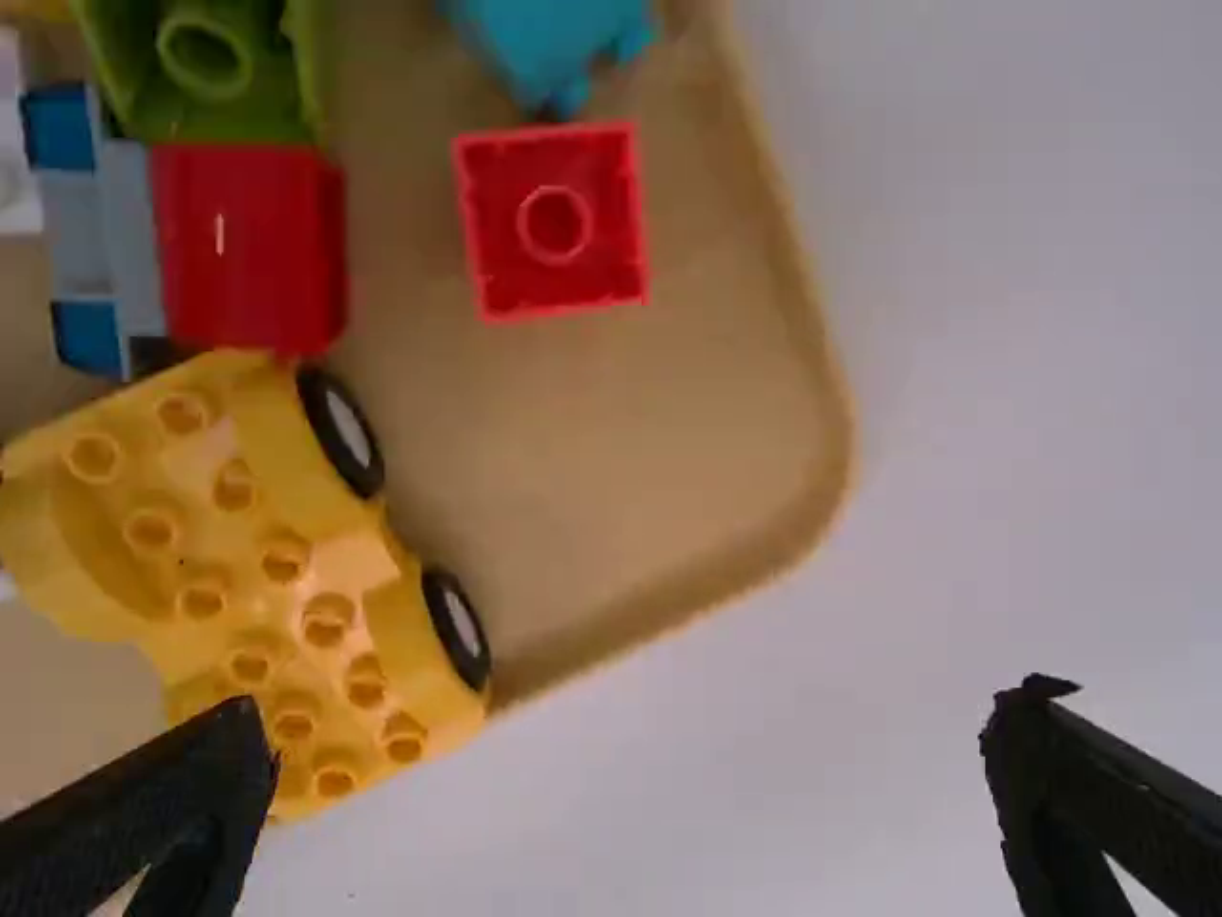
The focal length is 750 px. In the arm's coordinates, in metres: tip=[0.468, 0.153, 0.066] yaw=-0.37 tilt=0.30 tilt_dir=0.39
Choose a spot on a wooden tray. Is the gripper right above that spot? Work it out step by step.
Wooden tray: pixel (661, 430)
Where the gripper would land: (552, 528)
Offset right in the picture ≈ 0.026 m
Offset up in the picture ≈ 0.022 m
Picture right, in the arm's axes = (cos(yaw), sin(yaw)) = (cos(-0.37), sin(-0.37)) = (0.932, -0.362)
Picture up, in the arm's axes = (-sin(yaw), cos(yaw)) = (0.362, 0.932)
Move = offset right × picture right + offset up × picture up = 0.026 × (0.932, -0.362) + 0.022 × (0.362, 0.932) = (0.032, 0.011) m
New position = tip + move = (0.468, 0.153) + (0.032, 0.011) = (0.500, 0.164) m
Length of the move = √(0.032² + 0.011²) = 0.034 m
Lined up (within 0.02 m)? 0.034 ≥ 0.02, so no
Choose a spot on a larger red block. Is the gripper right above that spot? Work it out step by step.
Larger red block: pixel (251, 247)
Where the gripper would land: (552, 528)
Offset right in the picture ≈ -0.051 m
Offset up in the picture ≈ 0.062 m
Picture right, in the arm's axes = (cos(yaw), sin(yaw)) = (cos(-0.37), sin(-0.37)) = (0.932, -0.362)
Picture up, in the arm's axes = (-sin(yaw), cos(yaw)) = (0.362, 0.932)
Move = offset right × picture right + offset up × picture up = -0.051 × (0.932, -0.362) + 0.062 × (0.362, 0.932) = (-0.025, 0.076) m
New position = tip + move = (0.468, 0.153) + (-0.025, 0.076) = (0.443, 0.229) m
Length of the move = √((-0.025)² + 0.076²) = 0.080 m
Lined up (within 0.02 m)? 0.080 ≥ 0.02, so no
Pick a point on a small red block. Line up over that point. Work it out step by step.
Small red block: pixel (552, 224)
Where the gripper would land: (552, 528)
Offset right in the picture ≈ -0.001 m
Offset up in the picture ≈ 0.065 m
Picture right, in the arm's axes = (cos(yaw), sin(yaw)) = (cos(-0.37), sin(-0.37)) = (0.932, -0.362)
Picture up, in the arm's axes = (-sin(yaw), cos(yaw)) = (0.362, 0.932)
Move = offset right × picture right + offset up × picture up = -0.001 × (0.932, -0.362) + 0.065 × (0.362, 0.932) = (0.023, 0.061) m
New position = tip + move = (0.468, 0.153) + (0.023, 0.061) = (0.491, 0.214) m
Length of the move = √(0.023² + 0.061²) = 0.065 m
Lined up already (within 0.02 m)? 0.065 ≥ 0.02, so no
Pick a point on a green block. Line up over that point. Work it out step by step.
Green block: pixel (209, 60)
Where the gripper would land: (552, 528)
Offset right in the picture ≈ -0.055 m
Offset up in the picture ≈ 0.091 m
Picture right, in the arm's axes = (cos(yaw), sin(yaw)) = (cos(-0.37), sin(-0.37)) = (0.932, -0.362)
Picture up, in the arm's axes = (-sin(yaw), cos(yaw)) = (0.362, 0.932)
Move = offset right × picture right + offset up × picture up = -0.055 × (0.932, -0.362) + 0.091 × (0.362, 0.932) = (-0.018, 0.105) m
New position = tip + move = (0.468, 0.153) + (-0.018, 0.105) = (0.450, 0.258) m
Length of the move = √((-0.018)² + 0.105²) = 0.107 m
Lined up already (within 0.02 m)? 0.107 ≥ 0.02, so no
